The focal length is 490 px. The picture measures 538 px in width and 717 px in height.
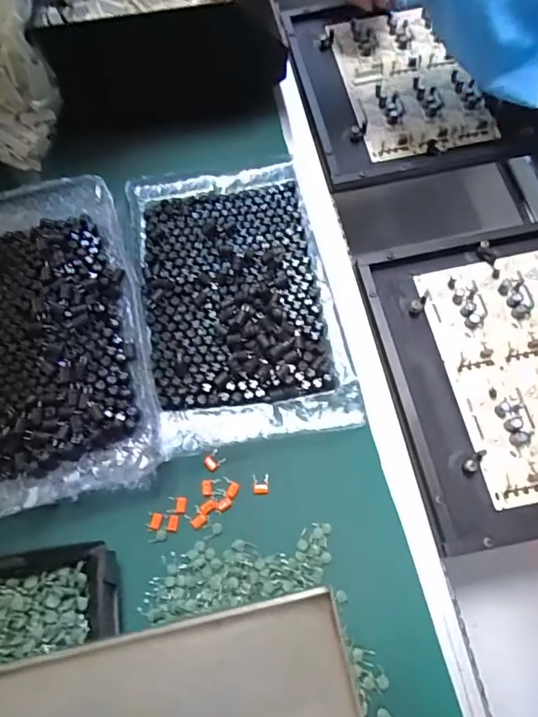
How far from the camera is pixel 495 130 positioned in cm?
50.3

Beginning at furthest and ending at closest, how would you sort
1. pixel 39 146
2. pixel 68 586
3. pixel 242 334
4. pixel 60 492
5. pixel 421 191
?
pixel 421 191 → pixel 39 146 → pixel 242 334 → pixel 60 492 → pixel 68 586

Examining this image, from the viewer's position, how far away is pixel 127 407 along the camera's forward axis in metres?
0.374

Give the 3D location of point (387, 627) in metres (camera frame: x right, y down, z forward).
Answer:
(0.084, 0.191, 0.350)

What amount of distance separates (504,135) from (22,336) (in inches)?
19.85

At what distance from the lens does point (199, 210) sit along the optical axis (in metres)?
0.469

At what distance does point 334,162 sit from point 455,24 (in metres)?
0.148

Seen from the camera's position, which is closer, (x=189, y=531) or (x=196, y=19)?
(x=189, y=531)

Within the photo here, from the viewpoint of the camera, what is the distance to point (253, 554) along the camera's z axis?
1.195ft

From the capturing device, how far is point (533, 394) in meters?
0.404

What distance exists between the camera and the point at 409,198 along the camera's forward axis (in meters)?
0.607

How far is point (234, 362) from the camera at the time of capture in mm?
398

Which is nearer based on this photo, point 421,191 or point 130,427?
point 130,427

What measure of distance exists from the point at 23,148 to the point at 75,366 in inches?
10.01

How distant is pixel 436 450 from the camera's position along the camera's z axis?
391mm

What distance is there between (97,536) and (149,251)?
246 millimetres

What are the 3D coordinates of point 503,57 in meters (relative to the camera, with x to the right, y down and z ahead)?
(0.206, -0.264, 0.433)

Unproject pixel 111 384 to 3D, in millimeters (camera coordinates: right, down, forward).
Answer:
(-122, 20, 382)

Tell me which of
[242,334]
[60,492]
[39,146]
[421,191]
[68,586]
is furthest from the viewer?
[421,191]

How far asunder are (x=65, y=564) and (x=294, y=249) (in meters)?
0.305

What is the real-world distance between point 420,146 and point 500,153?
7.9 centimetres

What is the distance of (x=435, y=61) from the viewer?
54.6cm
